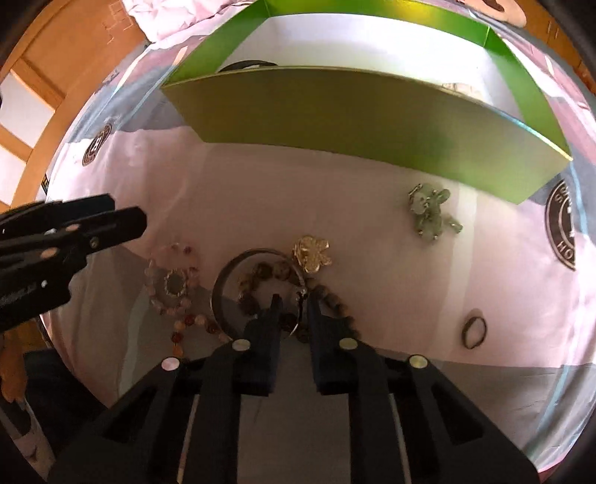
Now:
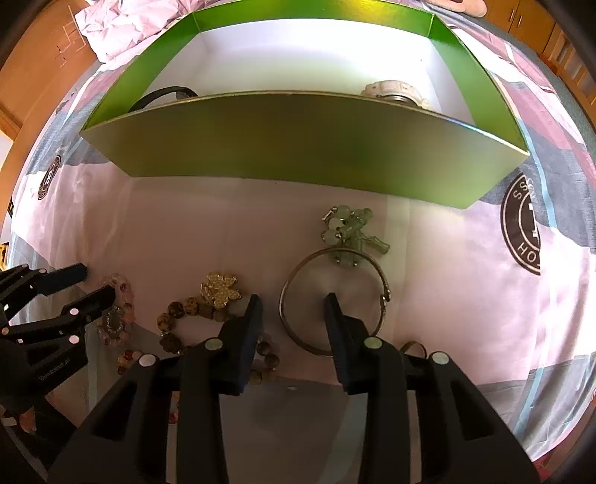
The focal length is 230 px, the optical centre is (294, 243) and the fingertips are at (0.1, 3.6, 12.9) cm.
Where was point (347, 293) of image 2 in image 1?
[425, 264]
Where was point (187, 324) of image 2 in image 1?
[270, 288]
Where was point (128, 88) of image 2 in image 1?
[207, 57]
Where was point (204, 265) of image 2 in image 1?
[290, 230]
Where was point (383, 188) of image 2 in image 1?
[454, 175]
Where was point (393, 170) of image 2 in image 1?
[463, 160]
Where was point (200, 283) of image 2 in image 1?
[294, 245]
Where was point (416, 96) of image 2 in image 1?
[481, 99]
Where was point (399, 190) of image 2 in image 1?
[467, 179]
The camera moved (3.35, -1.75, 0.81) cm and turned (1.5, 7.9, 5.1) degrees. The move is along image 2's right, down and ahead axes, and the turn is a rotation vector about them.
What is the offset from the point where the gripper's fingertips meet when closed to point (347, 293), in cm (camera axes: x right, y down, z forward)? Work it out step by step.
Same point in image 1: (425, 264)
Lens distortion: too large to triangulate
Estimated depth ~ 12.2 cm
Right of the camera ~ 2.9 cm
Down from the camera ~ 2.8 cm
From the fingertips = (right, down, depth) - fingertips = (2.9, 2.8, 12.2) - (0.1, 3.6, 12.9) = (2.8, -0.8, -0.7) cm
If I closed now, would that point be between the fingertips? maybe
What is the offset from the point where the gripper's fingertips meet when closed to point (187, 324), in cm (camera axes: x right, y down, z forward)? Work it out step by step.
Same point in image 1: (270, 288)
Lens distortion: too large to triangulate
Estimated depth ~ 12.5 cm
Right of the camera ~ -6.6 cm
Down from the camera ~ 5.0 cm
From the fingertips = (right, down, depth) - fingertips = (-6.6, 5.0, 12.5) - (0.1, 3.6, 12.9) = (-6.7, 1.4, -0.4) cm
If I closed now, would that point be between the fingertips? no
